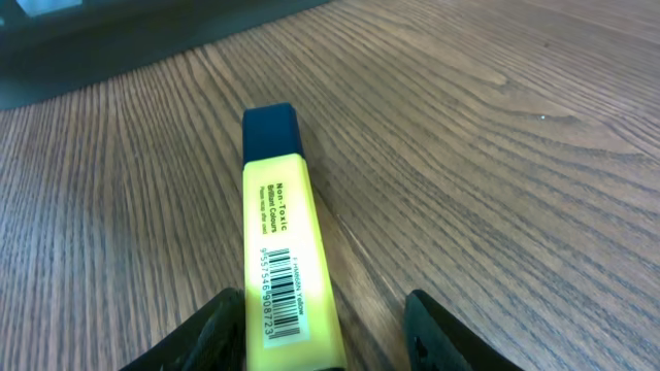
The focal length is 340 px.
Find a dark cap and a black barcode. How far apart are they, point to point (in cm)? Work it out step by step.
Dark cap: at (271, 133), depth ≈ 13.6 cm
Black barcode: at (283, 290), depth ≈ 9.3 cm
Difference in the image plane ≈ 5.1 cm
Depth difference = 13.6 - 9.3 = 4.3 cm
Straight-line distance = sqrt(difference in the image plane^2 + depth difference^2) = sqrt(5.1^2 + 4.3^2) = 6.7 cm
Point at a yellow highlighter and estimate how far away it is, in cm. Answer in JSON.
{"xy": [294, 341], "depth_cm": 8.4}
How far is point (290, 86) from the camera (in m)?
0.19
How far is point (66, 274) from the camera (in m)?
0.12
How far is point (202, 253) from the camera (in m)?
0.12
